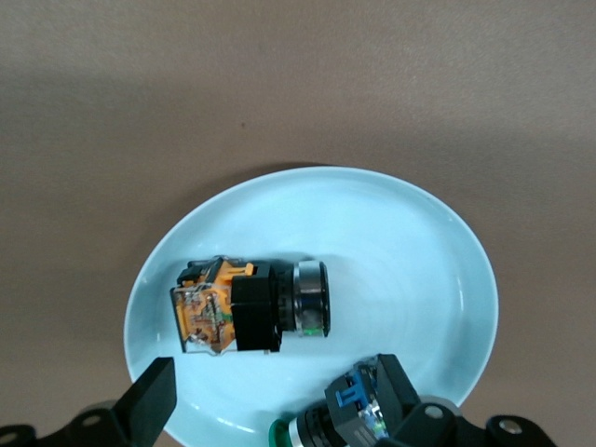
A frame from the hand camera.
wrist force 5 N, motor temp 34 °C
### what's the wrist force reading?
Wrist force is 5 N.

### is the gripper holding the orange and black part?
No, not holding it

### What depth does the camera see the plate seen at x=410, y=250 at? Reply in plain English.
The plate seen at x=410, y=250 sits 7.2 in from the camera.

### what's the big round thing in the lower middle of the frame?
It's a pale blue plate.

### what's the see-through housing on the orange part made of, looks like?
Clear plastic

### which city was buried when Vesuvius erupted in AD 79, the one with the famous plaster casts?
That was Pompeii.

